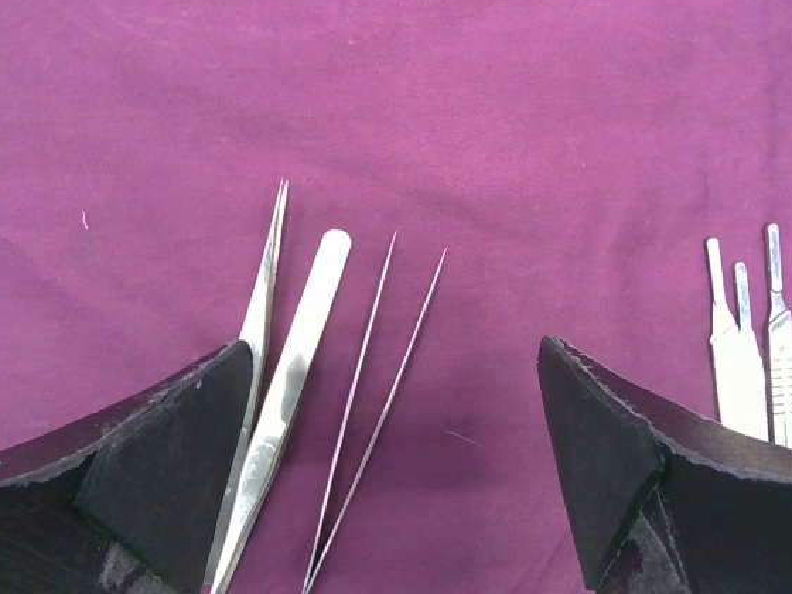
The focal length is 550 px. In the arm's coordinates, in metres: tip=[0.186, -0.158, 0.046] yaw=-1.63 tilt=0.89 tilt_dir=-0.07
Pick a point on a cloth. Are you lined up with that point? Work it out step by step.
Cloth: pixel (556, 98)
Going straight down, the gripper lands at: (398, 338)
Offset right in the image ≈ 0.052 m
Offset up in the image ≈ 0.079 m
Image right, in the arm's axes = (cos(yaw), sin(yaw)) = (cos(-1.63), sin(-1.63)) = (-0.059, -0.998)
Image up, in the arm's axes = (-sin(yaw), cos(yaw)) = (0.998, -0.059)
Move = offset right * image right + offset up * image up = 0.052 * (-0.059, -0.998) + 0.079 * (0.998, -0.059) = (0.076, -0.057) m
Goal = tip + move = (0.186, -0.158) + (0.076, -0.057) = (0.262, -0.215) m
Length of the move = sqrt(0.076^2 + (-0.057)^2) = 0.095 m
Lined up (within 0.02 m)? 0.095 >= 0.02, so no
